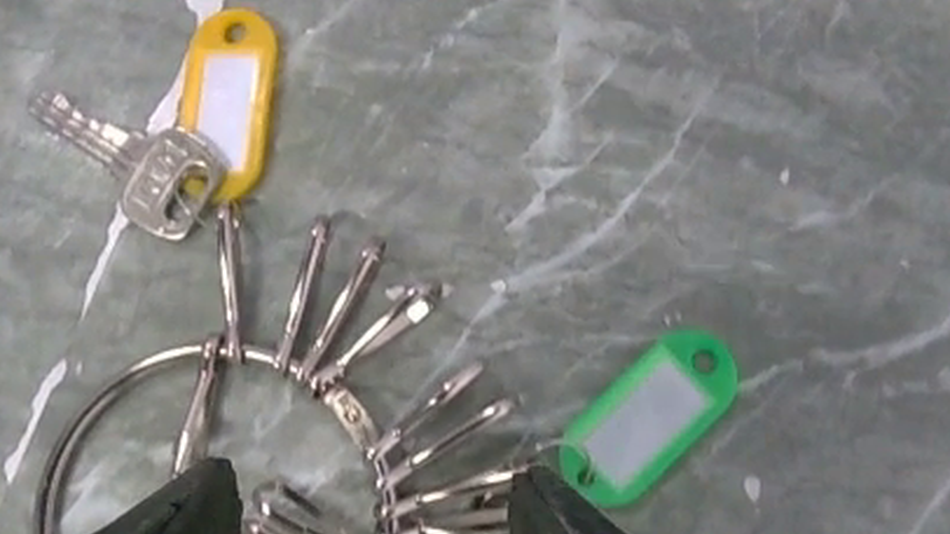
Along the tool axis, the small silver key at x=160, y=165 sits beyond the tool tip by 97 mm.
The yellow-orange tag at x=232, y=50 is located 127 mm from the end effector's fingertips.
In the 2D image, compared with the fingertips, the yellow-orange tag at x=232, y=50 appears higher.
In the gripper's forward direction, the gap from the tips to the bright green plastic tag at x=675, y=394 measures 48 mm.
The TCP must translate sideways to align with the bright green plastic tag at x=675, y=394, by 64 mm right.
